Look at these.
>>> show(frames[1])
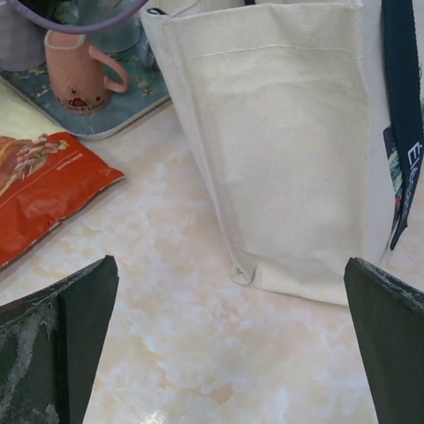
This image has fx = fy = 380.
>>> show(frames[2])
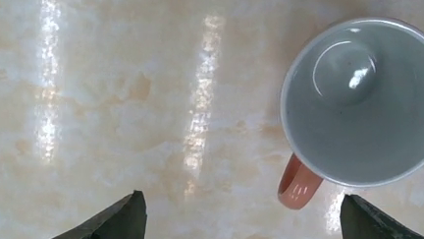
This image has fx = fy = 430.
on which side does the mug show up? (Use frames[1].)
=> left
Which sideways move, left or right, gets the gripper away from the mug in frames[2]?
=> left
